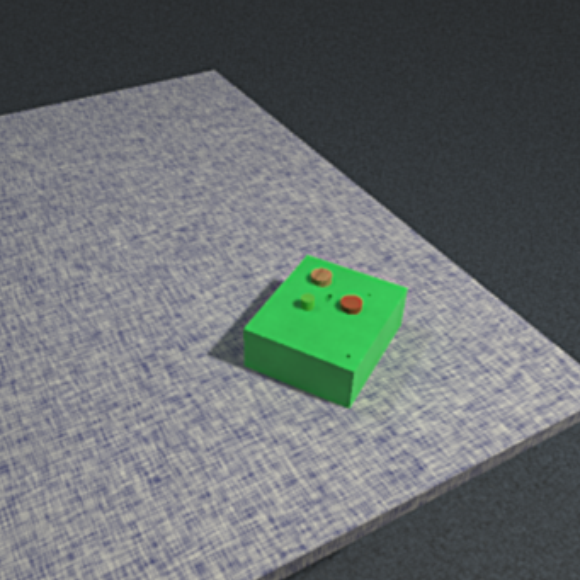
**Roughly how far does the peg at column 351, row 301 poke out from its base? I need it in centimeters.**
about 1 centimetre

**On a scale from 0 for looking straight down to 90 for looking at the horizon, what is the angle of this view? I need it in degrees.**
about 50°

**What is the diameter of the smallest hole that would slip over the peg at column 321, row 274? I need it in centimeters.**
about 3 centimetres

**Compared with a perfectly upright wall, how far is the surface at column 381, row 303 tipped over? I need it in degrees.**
about 90°

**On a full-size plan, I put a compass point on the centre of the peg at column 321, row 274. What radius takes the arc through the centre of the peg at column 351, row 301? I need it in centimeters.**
about 6 centimetres

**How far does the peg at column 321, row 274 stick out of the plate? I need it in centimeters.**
about 1 centimetre

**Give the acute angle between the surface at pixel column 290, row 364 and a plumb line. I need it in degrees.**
about 0°

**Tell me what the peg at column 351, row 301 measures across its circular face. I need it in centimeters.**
about 3 centimetres

